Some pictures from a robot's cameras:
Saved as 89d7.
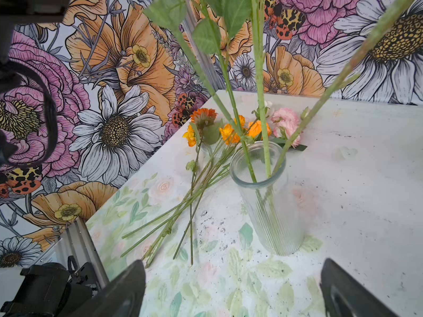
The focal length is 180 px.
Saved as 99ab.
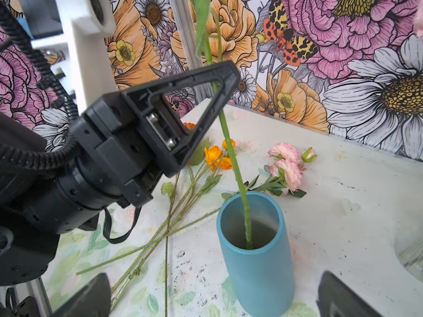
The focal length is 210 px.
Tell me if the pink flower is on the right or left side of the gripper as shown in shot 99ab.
right
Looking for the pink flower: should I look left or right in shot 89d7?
right
